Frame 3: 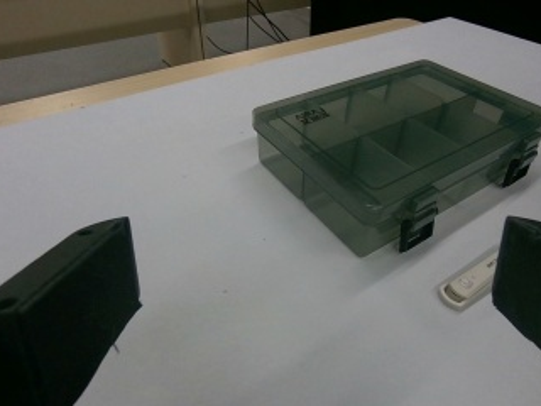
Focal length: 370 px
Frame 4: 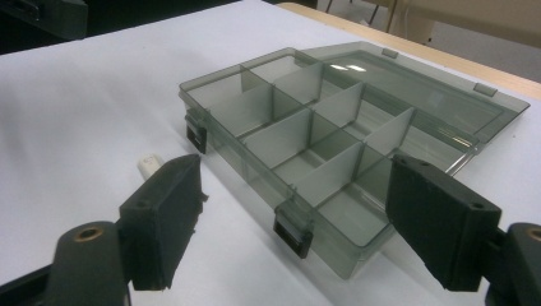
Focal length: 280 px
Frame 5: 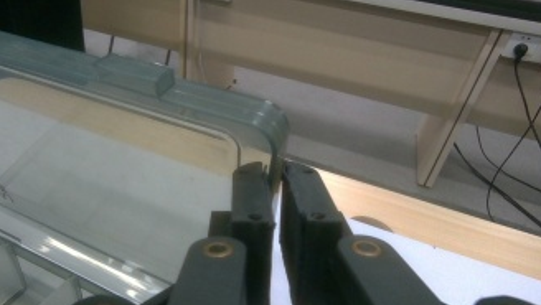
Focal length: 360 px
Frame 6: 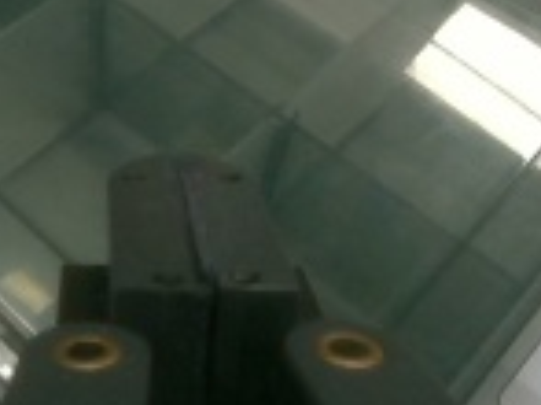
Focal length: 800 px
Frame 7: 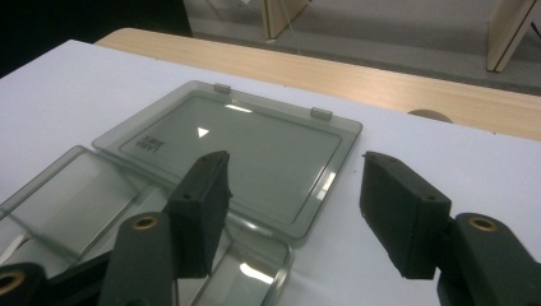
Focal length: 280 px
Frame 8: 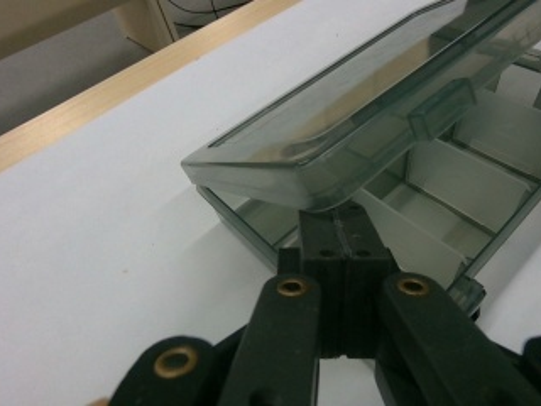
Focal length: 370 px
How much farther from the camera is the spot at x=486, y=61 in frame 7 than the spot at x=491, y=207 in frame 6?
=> 122.7 centimetres
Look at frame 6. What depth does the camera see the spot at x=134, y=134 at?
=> 18.9 centimetres
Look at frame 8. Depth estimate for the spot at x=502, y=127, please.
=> 19.3 centimetres
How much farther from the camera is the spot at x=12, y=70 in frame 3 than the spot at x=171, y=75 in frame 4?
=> 171.8 centimetres
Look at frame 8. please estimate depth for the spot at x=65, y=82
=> 182.0 centimetres
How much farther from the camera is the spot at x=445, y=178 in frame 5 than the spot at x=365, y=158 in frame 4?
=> 152.1 centimetres
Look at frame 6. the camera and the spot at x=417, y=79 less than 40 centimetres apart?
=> yes
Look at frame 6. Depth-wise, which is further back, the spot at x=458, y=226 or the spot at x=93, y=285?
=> the spot at x=458, y=226
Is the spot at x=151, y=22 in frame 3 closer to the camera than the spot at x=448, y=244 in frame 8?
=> no
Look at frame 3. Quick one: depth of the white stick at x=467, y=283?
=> 20.3 centimetres
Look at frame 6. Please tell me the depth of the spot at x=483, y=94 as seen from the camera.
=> 16.5 centimetres
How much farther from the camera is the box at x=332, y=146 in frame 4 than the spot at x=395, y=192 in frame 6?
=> 6.3 centimetres
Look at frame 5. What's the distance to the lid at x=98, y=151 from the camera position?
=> 15.5 centimetres
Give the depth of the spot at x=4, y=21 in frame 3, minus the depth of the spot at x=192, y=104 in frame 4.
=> 105.7 centimetres
